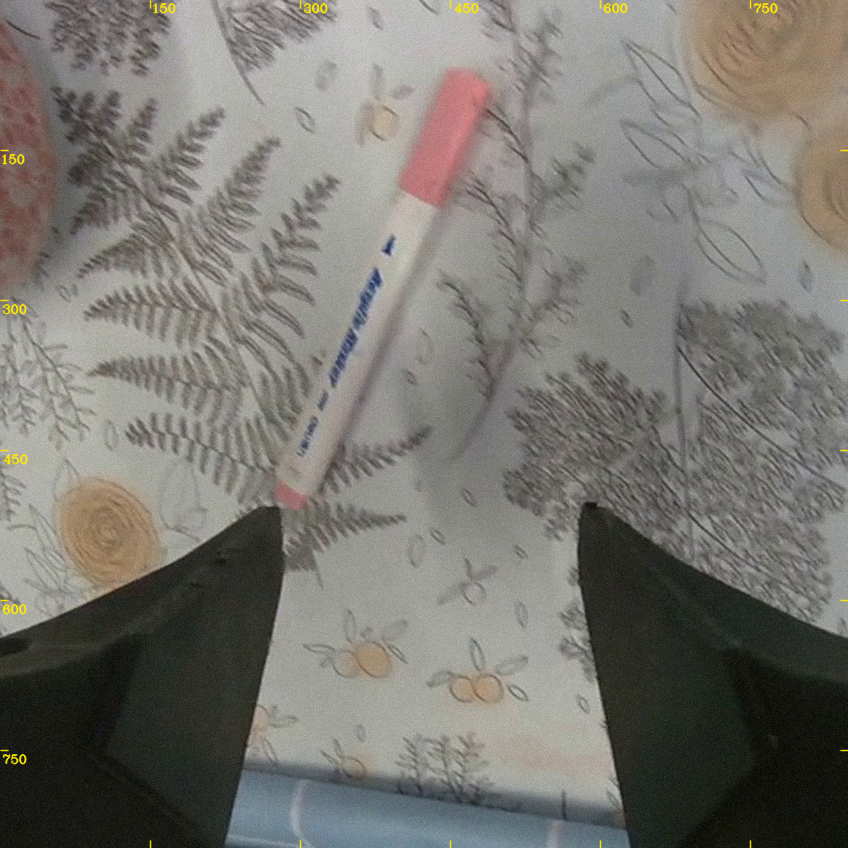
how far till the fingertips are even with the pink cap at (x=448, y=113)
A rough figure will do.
9 centimeters.

